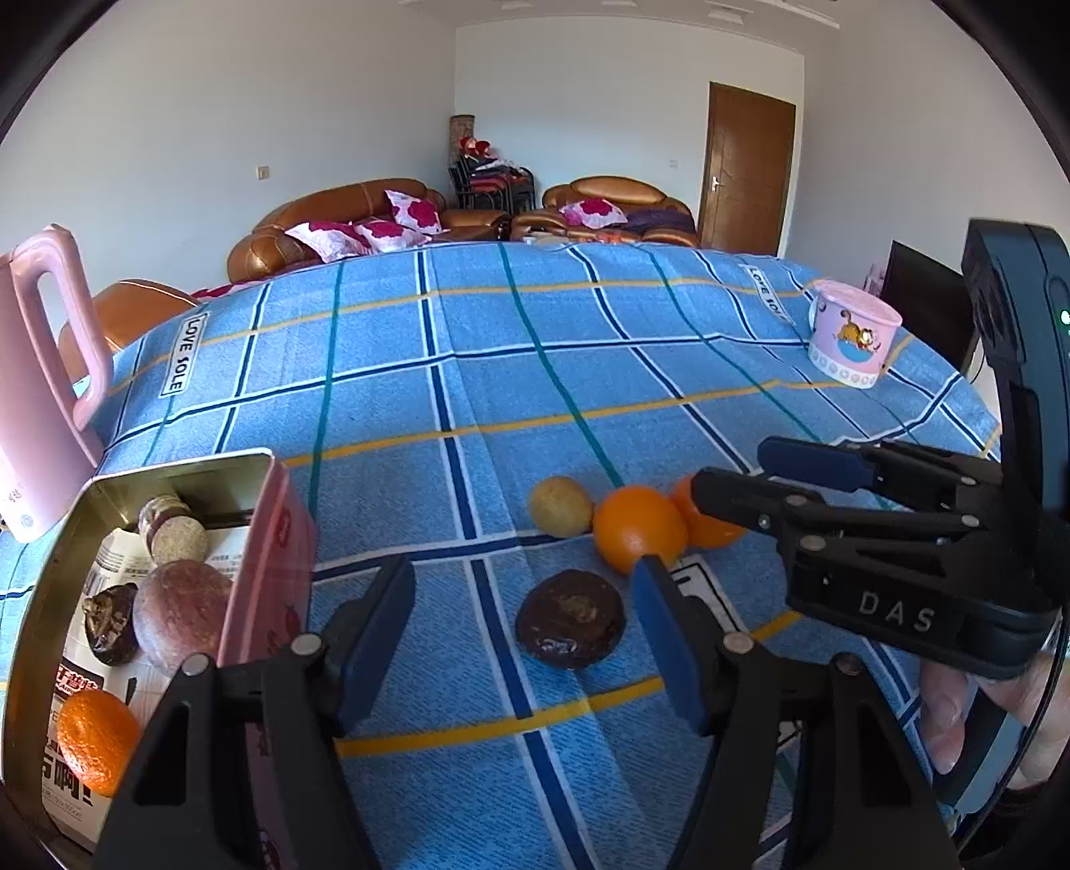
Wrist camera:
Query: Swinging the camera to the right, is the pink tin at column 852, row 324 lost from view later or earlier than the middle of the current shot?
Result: Later.
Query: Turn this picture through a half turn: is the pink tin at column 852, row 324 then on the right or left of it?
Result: Left.
